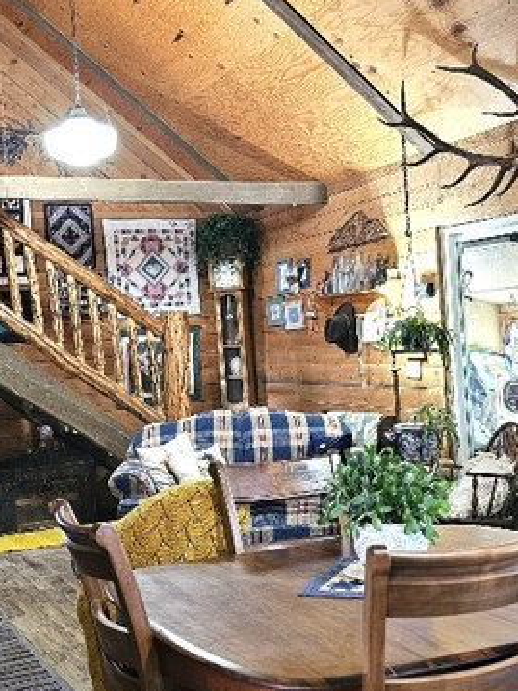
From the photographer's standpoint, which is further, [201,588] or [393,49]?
[393,49]

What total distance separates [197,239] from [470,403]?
357cm

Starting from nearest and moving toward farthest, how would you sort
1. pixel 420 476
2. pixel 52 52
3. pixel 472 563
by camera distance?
pixel 472 563
pixel 420 476
pixel 52 52

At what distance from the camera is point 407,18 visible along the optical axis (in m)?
5.39

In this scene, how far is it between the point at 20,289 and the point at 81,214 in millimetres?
1820

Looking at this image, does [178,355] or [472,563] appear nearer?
[472,563]

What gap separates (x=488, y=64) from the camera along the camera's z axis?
5496mm

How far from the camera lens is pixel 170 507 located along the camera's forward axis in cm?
337

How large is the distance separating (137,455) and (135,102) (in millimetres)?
4520

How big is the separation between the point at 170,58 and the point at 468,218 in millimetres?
2621

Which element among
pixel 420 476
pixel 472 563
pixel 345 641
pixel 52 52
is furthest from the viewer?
pixel 52 52

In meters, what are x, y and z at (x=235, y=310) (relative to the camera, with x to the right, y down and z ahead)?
(-0.24, -0.35, 9.31)

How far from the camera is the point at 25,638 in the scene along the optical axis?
180 inches

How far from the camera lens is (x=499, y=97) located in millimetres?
5756

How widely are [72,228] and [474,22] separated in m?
4.58

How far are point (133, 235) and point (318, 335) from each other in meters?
2.07

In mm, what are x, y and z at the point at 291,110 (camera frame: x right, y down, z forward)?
(241, -1763, 7017)

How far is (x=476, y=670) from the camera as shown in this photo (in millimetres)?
1838

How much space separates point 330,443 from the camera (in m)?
4.82

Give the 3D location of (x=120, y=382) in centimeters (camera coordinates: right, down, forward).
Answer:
(-104, 27, 701)

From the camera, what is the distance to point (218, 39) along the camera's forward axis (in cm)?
662

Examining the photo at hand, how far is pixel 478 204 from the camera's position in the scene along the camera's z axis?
20.6 ft

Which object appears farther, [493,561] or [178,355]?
[178,355]
